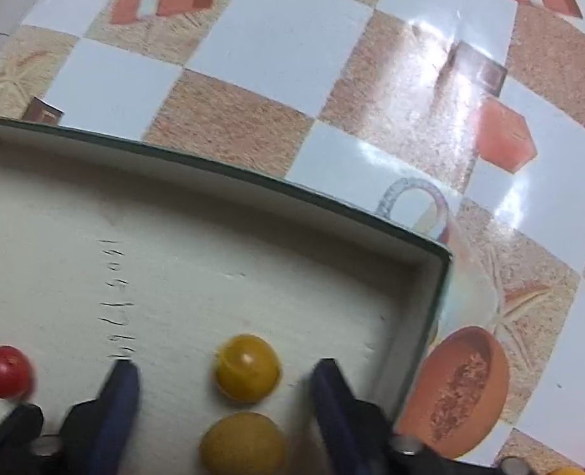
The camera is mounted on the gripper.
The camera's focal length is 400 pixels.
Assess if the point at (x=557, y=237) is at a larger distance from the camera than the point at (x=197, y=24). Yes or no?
no
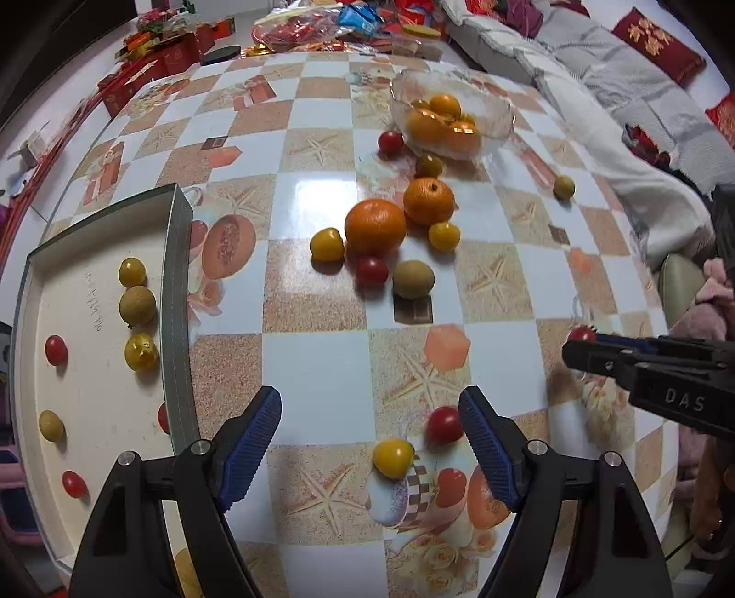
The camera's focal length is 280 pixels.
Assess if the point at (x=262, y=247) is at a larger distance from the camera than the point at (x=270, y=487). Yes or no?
yes
